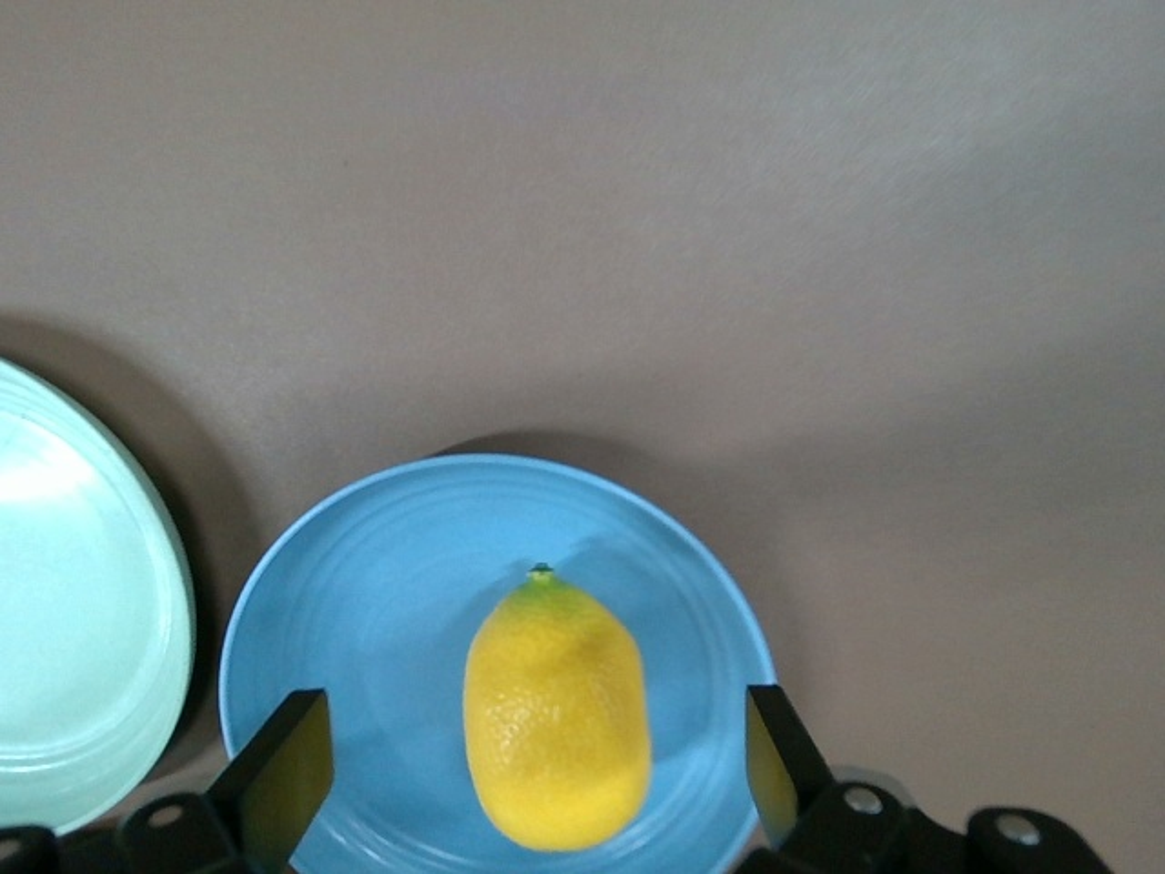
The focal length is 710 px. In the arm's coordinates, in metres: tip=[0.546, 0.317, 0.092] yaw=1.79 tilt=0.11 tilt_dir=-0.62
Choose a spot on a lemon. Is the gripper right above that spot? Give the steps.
Lemon: at (556, 729)
Where the gripper would land: (564, 597)
Offset right in the image ≈ 0.000 m
Offset up in the image ≈ -0.030 m
Image right, in the arm's axes = (cos(yaw), sin(yaw)) = (cos(1.79), sin(1.79)) = (-0.217, 0.976)
Image up, in the arm's axes = (-sin(yaw), cos(yaw)) = (-0.976, -0.217)
Move = offset right × image right + offset up × image up = 0.000 × (-0.217, 0.976) + (-0.030) × (-0.976, -0.217) = (0.029, 0.007) m
Goal = tip + move = (0.546, 0.317) + (0.029, 0.007) = (0.575, 0.324) m
Length of the move = √(0.029² + 0.007²) = 0.030 m
Lined up (within 0.02 m)? 0.030 ≥ 0.02, so no
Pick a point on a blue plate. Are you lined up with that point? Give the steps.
Blue plate: at (364, 601)
Where the gripper would land: (564, 597)
Offset right in the image ≈ -0.074 m
Offset up in the image ≈ -0.013 m
Image right, in the arm's axes = (cos(yaw), sin(yaw)) = (cos(1.79), sin(1.79)) = (-0.217, 0.976)
Image up, in the arm's axes = (-sin(yaw), cos(yaw)) = (-0.976, -0.217)
Move = offset right × image right + offset up × image up = -0.074 × (-0.217, 0.976) + (-0.013) × (-0.976, -0.217) = (0.029, -0.069) m
Goal = tip + move = (0.546, 0.317) + (0.029, -0.069) = (0.575, 0.248) m
Length of the move = √(0.029² + (-0.069)²) = 0.075 m
Lined up (within 0.02 m)? 0.075 ≥ 0.02, so no
